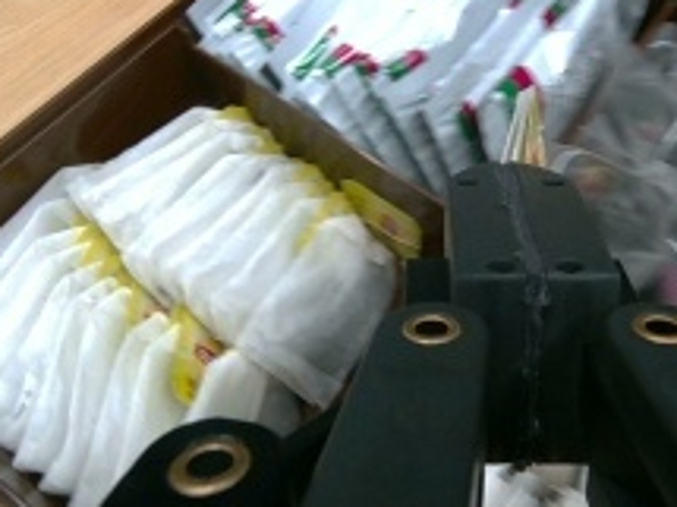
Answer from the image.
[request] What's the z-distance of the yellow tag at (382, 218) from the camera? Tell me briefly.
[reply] 0.227 meters, roughly.
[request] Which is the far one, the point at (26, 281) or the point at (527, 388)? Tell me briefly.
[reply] The point at (26, 281), I'd say.
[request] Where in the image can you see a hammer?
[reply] I can't find the hammer in this picture.
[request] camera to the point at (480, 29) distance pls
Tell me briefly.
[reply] That's 0.213 meters.
